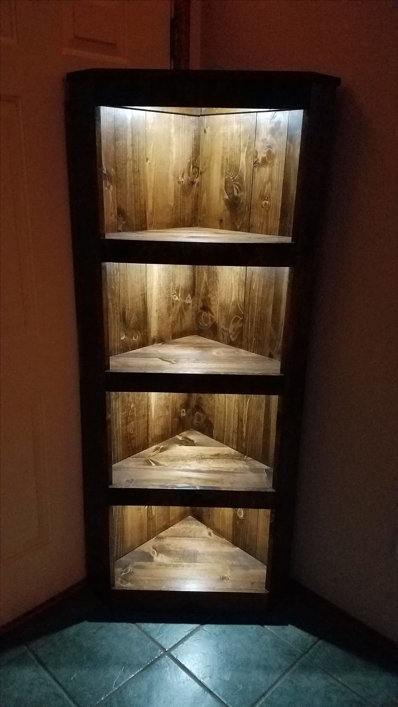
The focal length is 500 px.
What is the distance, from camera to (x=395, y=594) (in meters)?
1.62

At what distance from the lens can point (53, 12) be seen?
1375mm

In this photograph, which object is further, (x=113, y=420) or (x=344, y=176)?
(x=113, y=420)

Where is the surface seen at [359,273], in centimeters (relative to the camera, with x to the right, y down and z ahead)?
(48, -24, 150)

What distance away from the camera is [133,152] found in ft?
5.11

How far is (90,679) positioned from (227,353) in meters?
1.11

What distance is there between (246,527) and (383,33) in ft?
5.46

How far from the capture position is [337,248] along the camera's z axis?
154 cm

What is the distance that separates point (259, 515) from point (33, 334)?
1046 mm

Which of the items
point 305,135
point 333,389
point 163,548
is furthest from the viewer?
point 163,548

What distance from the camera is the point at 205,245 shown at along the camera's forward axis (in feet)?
4.64

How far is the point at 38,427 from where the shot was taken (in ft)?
5.34

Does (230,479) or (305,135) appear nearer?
(305,135)

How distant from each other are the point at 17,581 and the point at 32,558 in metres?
0.09

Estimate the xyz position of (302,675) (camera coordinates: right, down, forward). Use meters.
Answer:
(0.32, 1.01, 1.58)

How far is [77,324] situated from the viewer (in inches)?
64.2

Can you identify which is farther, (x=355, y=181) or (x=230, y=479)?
(x=230, y=479)

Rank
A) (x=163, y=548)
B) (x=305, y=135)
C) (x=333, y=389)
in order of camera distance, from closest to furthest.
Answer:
1. (x=305, y=135)
2. (x=333, y=389)
3. (x=163, y=548)

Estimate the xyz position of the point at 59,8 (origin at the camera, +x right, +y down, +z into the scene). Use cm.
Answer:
(-38, -95, 138)

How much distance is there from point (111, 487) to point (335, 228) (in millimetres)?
1095

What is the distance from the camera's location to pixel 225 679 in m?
1.56

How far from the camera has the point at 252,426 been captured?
6.03ft

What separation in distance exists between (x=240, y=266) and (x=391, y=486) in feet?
2.71
